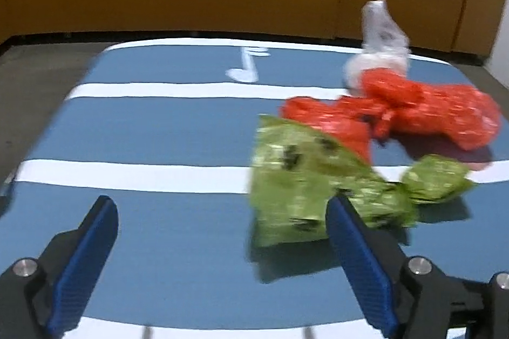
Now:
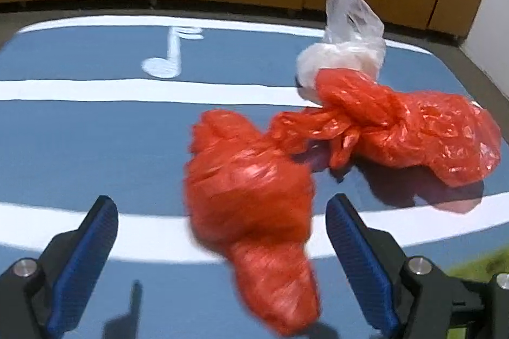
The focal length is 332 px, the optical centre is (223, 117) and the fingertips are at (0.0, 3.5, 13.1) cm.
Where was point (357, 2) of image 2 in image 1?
[387, 22]
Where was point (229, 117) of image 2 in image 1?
[308, 99]
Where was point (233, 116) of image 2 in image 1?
[311, 98]
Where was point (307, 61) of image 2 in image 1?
[352, 67]
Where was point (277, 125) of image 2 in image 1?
[338, 104]
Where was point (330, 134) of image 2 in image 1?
[373, 111]
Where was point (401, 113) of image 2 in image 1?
[422, 95]
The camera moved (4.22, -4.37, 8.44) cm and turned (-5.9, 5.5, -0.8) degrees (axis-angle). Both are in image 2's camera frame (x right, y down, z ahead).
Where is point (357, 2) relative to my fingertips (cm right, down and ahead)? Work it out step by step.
Match in image 1: (387, 22)
Lens distortion: too large to triangulate
Estimated depth ≈ 25.4 cm
Right of the camera ≈ 11.4 cm
Down from the camera ≈ -9.8 cm
From the fingertips = (right, down, depth) − fingertips = (11.4, -9.8, 25.4) − (0.0, 3.5, 13.1) = (11.4, -13.3, 12.3) cm
Between the fingers? no
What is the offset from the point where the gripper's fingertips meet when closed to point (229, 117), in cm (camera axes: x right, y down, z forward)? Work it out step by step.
Match in image 1: (308, 99)
Lens distortion: small
Without the rotation = (308, 99) rotated by (5.9, -5.5, 0.8) degrees = (276, 66)
Shift in y = 66 − 117 = -51 px
Pixels from centre = 66 − 117 = -51 px
Depth = (focal length × move down − pixels from centre × move ahead) ÷ shift = (332 × (-4.37) − (-51) × 8.44) ÷ (-51) = (-1450.84 − (-430.44)) ÷ (-51) = -1020.4 ÷ (-51) = 20.0 cm
Right of the camera = (x − centre x) × depth ÷ focal length = (229 − 223) × 20.0 ÷ 332 = 0.4 cm
Down from the camera = (y − centre y) × depth ÷ focal length = (117 − 117) × 20.0 ÷ 332 = 0.0 cm
From the fingertips = (right, down, depth) − fingertips = (0.4, 0.0, 20.0) − (0.0, 3.5, 13.1) = (0.4, -3.5, 6.9) cm
Between the fingers? no
